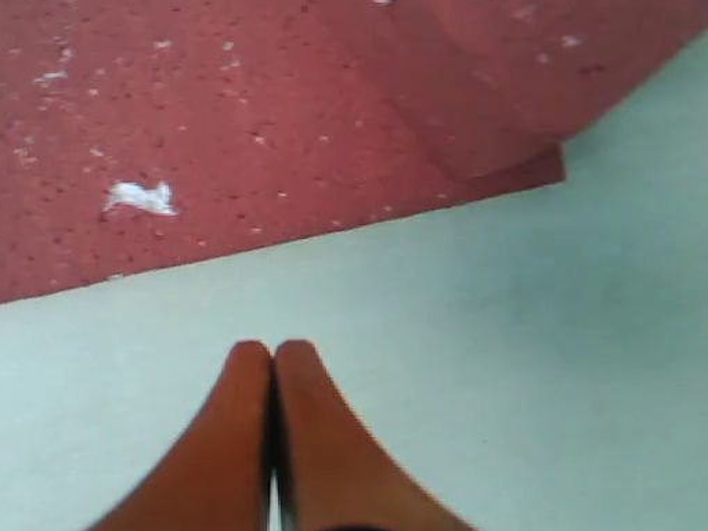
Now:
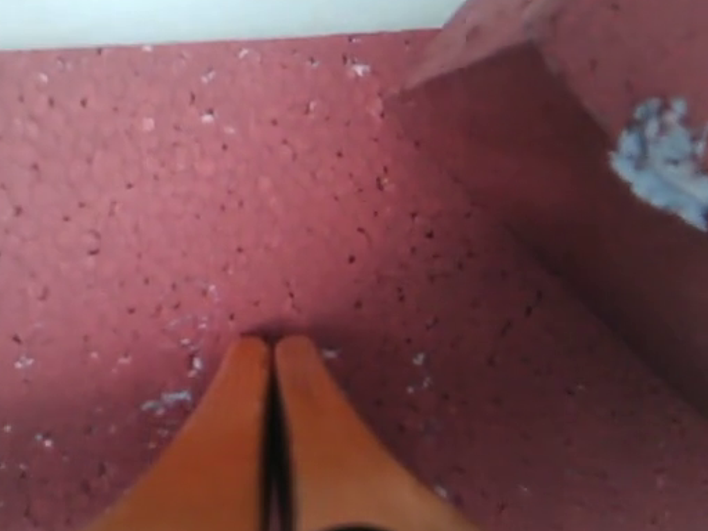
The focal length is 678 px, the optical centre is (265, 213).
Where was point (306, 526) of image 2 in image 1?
on the gripper
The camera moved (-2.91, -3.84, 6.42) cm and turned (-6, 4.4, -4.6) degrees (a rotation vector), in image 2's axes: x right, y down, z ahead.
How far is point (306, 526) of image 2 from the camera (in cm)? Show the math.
In image 1: it moves with the camera, so can't triangulate
Estimated depth ≈ 6.6 cm
